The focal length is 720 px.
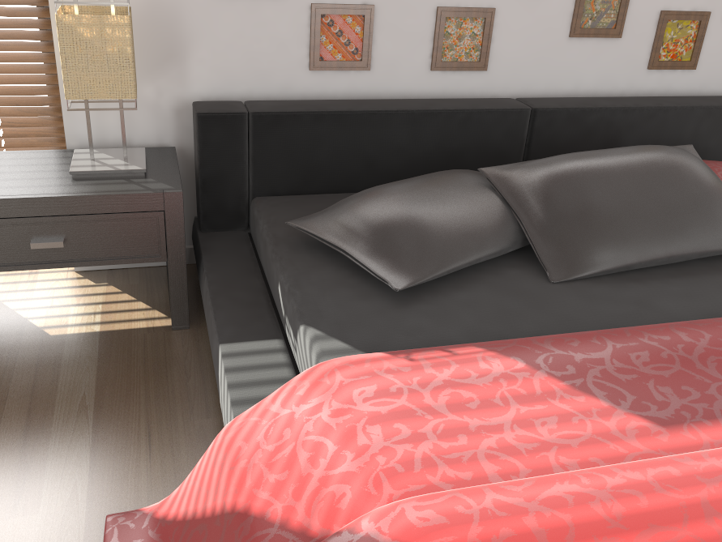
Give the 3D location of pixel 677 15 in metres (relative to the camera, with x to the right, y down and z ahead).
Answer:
(1.10, -0.89, 2.54)

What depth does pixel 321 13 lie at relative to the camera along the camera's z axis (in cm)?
220

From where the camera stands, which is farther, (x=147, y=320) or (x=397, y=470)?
(x=147, y=320)

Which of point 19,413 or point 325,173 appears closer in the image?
point 19,413

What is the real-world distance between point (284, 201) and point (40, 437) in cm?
95

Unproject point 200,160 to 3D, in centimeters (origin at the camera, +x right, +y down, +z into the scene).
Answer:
(-48, -33, 212)

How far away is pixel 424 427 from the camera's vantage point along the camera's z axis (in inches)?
47.6

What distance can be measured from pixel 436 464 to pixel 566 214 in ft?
3.09

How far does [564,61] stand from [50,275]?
1873 mm

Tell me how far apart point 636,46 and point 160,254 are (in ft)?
5.89

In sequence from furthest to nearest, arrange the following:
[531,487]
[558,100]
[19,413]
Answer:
[558,100] → [19,413] → [531,487]

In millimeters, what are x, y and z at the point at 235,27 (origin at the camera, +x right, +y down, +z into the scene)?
(-379, -735, 2154)

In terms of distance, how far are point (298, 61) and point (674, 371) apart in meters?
1.44

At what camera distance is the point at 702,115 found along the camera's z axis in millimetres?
2536

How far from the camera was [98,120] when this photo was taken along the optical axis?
216 centimetres

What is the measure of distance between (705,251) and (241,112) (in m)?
1.33

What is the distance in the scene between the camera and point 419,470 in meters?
1.11

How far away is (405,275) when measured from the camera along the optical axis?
1.67 meters

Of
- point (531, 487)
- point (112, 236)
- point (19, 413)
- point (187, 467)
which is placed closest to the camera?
point (531, 487)

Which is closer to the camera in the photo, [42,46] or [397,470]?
[397,470]

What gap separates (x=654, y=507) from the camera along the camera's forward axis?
105cm

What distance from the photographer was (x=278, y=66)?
2.24 metres

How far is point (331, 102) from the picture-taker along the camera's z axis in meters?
2.21
